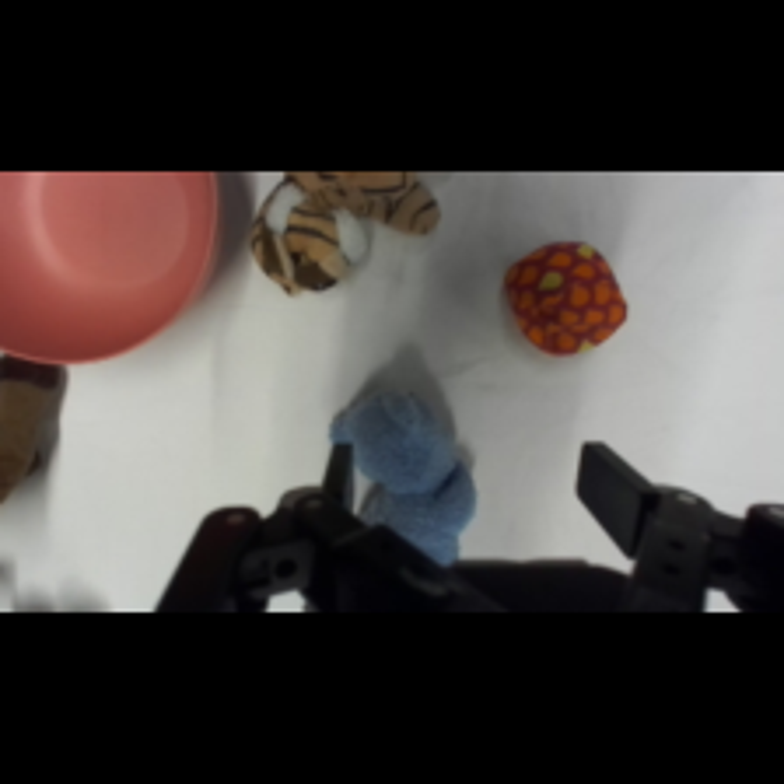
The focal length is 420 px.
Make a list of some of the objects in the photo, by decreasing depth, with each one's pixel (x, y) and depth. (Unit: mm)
- pink bowl: [92, 264], 276 mm
- blue plush toy: [425, 495], 257 mm
- red patterned fabric ball: [565, 299], 238 mm
- brown plush toy: [309, 232], 227 mm

